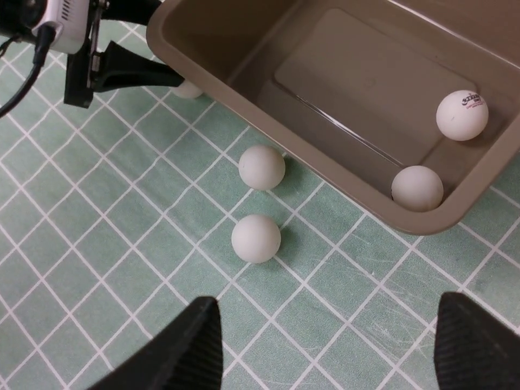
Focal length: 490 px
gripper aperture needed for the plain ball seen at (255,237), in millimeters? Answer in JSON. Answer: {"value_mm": 40}
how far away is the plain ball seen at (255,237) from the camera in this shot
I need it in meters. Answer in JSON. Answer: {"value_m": 0.387}
